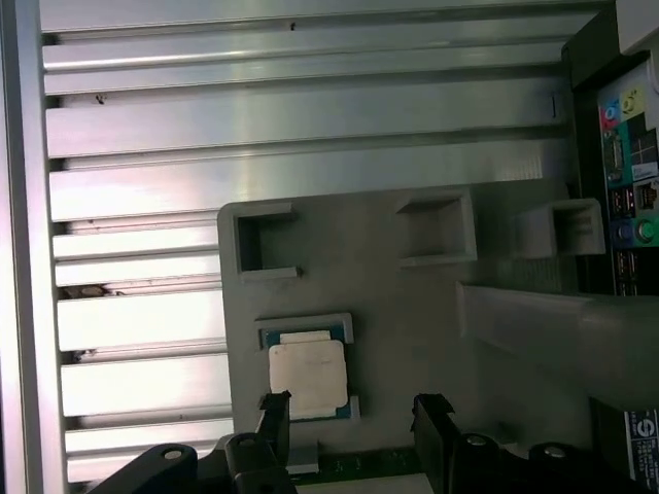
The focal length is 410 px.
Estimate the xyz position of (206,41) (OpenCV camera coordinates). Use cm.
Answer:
(-7.7, -13.3, 25.4)

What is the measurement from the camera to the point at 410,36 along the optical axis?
25.7 centimetres

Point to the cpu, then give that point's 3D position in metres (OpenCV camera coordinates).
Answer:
(307,376), at (-0.012, 0.070, 0.229)

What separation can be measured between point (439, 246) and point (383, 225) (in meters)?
0.036

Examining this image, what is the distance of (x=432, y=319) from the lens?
0.247m

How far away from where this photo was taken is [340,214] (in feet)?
0.809

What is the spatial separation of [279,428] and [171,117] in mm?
208

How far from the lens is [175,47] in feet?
0.833

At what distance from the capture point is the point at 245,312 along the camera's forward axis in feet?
0.799

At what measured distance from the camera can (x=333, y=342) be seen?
23.0cm

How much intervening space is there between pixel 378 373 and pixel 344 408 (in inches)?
1.16

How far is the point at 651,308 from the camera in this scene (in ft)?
0.367

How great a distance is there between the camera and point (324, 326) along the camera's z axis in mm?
234

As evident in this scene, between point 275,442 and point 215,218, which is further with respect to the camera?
point 215,218

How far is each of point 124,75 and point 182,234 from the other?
10.7 cm

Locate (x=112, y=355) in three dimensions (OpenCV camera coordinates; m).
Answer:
(-0.133, 0.064, 0.249)

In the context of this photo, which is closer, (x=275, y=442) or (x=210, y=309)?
(x=275, y=442)
